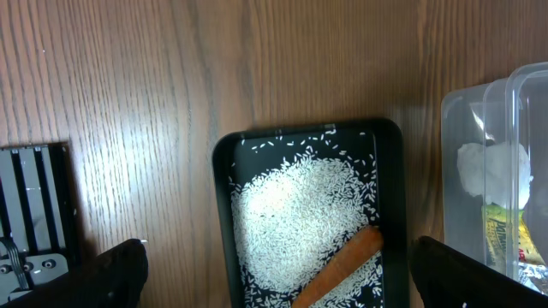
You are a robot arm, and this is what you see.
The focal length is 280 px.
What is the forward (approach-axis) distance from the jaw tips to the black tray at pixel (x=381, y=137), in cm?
21.0 cm
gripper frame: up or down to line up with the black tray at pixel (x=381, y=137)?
down
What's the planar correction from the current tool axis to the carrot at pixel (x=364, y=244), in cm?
right 9.5 cm, down 14.5 cm
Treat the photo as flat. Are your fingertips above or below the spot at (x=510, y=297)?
above
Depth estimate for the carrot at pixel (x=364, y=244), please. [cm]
29.8 cm
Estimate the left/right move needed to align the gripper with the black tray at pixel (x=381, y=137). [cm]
right 11.5 cm
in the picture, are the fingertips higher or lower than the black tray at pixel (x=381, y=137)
lower
